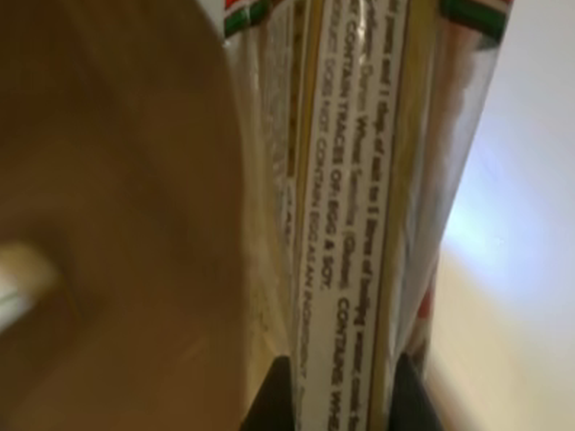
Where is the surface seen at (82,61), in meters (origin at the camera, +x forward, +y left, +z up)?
(0.492, 0.204, 0.154)

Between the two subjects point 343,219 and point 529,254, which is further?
point 529,254

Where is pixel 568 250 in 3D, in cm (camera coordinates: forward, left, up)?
(34.4, -21.8, -2.7)

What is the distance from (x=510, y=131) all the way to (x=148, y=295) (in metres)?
0.330

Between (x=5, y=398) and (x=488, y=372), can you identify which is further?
(x=488, y=372)

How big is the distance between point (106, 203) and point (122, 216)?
0.018 meters

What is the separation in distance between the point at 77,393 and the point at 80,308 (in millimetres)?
65

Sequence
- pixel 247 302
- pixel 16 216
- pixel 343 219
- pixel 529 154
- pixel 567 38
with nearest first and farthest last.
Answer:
pixel 343 219 → pixel 567 38 → pixel 529 154 → pixel 16 216 → pixel 247 302

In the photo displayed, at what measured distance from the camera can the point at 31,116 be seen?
0.448 m

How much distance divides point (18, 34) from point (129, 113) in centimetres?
12.4

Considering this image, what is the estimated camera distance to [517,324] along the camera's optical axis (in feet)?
1.275

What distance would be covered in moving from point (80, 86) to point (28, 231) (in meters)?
0.158

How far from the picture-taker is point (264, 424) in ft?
0.210

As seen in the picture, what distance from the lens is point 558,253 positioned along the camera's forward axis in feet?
1.149

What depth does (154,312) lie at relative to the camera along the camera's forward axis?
0.420m

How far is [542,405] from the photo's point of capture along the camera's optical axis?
0.396 m

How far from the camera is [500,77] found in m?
0.341

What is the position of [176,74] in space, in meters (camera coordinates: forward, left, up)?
(0.534, 0.121, 0.156)

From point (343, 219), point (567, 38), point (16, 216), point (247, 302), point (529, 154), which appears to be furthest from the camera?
point (247, 302)

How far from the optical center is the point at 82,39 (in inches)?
19.81

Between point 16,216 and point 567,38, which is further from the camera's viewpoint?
point 16,216

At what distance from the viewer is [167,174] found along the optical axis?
1.573 ft

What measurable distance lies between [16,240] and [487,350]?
1.367ft
